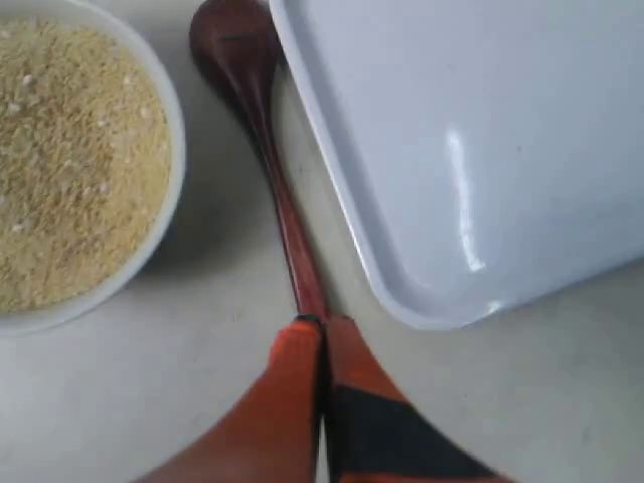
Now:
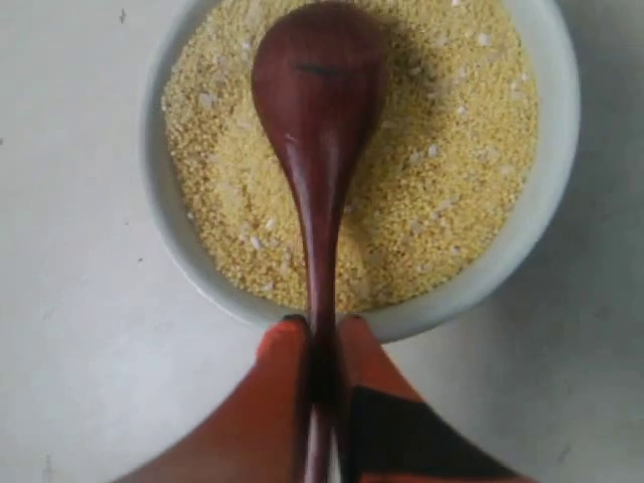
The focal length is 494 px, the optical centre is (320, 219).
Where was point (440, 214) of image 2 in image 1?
[95, 238]
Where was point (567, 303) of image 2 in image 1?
[216, 309]
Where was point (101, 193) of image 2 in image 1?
out of view
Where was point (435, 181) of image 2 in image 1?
[98, 213]
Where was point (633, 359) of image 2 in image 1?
[252, 352]
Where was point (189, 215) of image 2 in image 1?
out of view
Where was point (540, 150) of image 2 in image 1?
[164, 201]
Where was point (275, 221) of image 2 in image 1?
out of view
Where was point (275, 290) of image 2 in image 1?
out of view
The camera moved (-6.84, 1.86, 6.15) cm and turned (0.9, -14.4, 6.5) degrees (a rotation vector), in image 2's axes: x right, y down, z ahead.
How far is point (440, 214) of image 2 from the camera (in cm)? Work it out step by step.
Same point in image 1: (95, 238)
Lens distortion: small
With the camera's turn undone = (95, 238) rotated by (-0.9, 14.4, -6.5) degrees = (235, 261)
Parallax in x = 235 - 440 = -205 px
Pixels from centre = 235 - 320 = -85 px
Depth = (focal length · move right - pixels from centre · move ahead) / parallax = (494 · (-6.84) - (-85) · 6.15) / (-205) = (-3378.96 - (-522.75)) / (-205) = -2856.21 / (-205) = 13.9 cm
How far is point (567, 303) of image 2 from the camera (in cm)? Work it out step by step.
Same point in image 1: (216, 309)
Lens distortion: small
With the camera's turn undone = (216, 309) rotated by (-0.9, 14.4, -6.5) degrees = (352, 319)
Parallax in x = 352 - 567 = -215 px
Pixels from centre = 352 - 320 = 32 px
Depth = (focal length · move right - pixels from centre · move ahead) / parallax = (494 · (-6.84) - 32 · 6.15) / (-215) = (-3378.96 - 196.8) / (-215) = -3575.76 / (-215) = 16.6 cm
